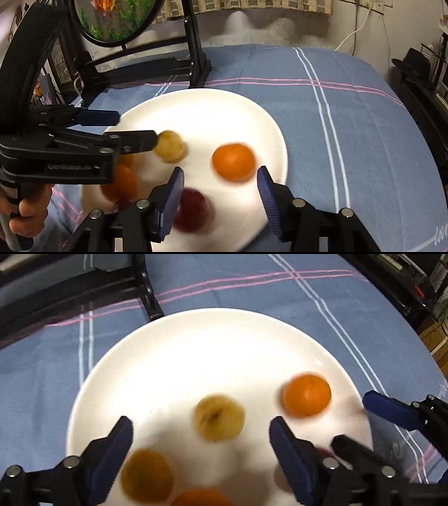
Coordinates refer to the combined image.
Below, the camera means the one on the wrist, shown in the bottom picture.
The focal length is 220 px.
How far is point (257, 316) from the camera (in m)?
0.22
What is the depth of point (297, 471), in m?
0.07
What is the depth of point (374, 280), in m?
0.69
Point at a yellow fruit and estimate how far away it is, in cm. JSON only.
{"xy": [218, 422], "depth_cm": 15.1}
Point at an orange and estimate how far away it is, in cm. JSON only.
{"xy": [306, 395], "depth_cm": 16.5}
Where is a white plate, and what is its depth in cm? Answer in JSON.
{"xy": [185, 344], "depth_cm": 21.5}
